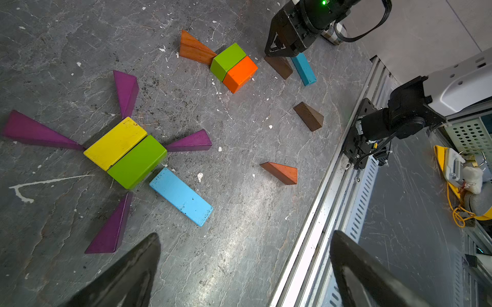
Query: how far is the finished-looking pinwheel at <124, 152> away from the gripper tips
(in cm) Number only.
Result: 18.2
